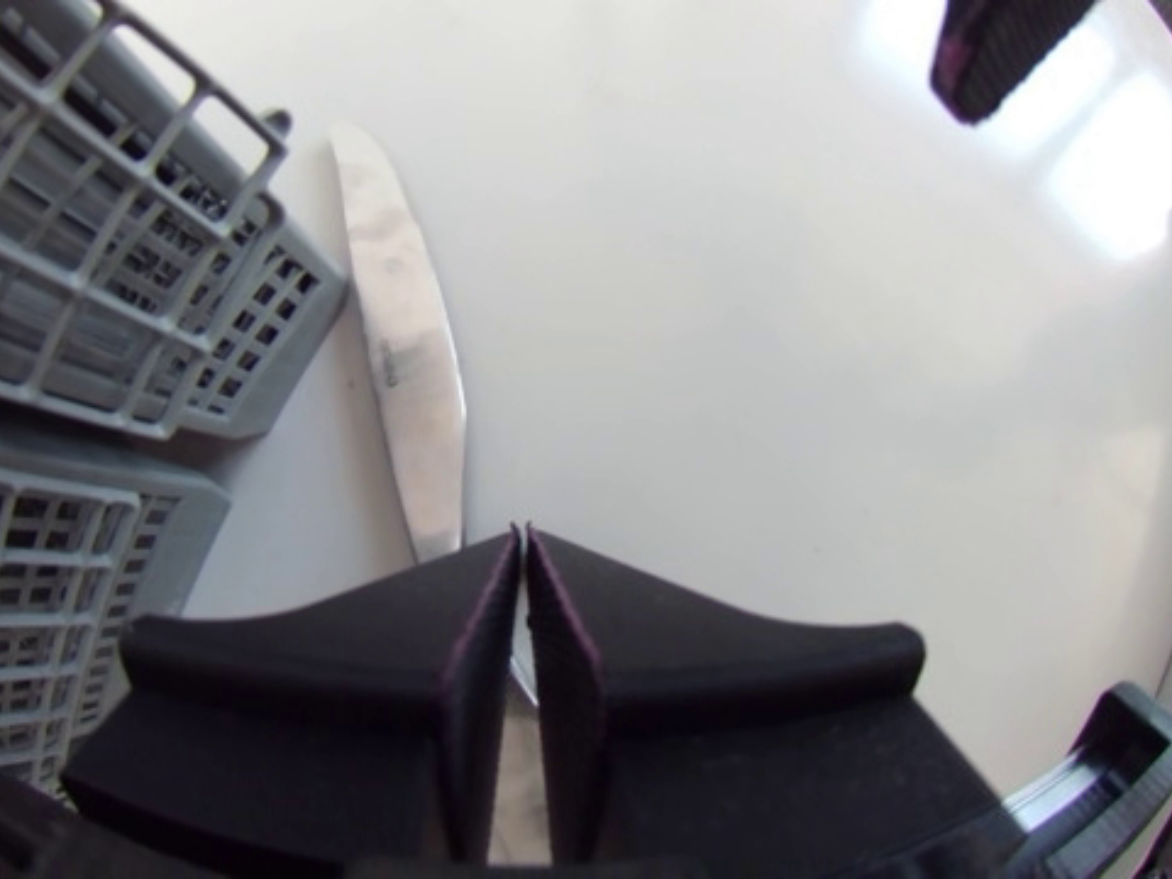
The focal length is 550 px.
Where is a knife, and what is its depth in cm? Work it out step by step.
Pixel: (394, 318)
Edges: (367, 346), (451, 328)
Span in the image = √((451 − 367)² + (346 − 328)²) = 86 px
Actual span ≈ 2.1 cm
Depth = focal length × actual span ÷ span in the image = 550 × 2.1 ÷ 86 = 13.4 cm
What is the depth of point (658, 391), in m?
0.117
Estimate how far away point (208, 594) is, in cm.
12.4
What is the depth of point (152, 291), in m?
0.079
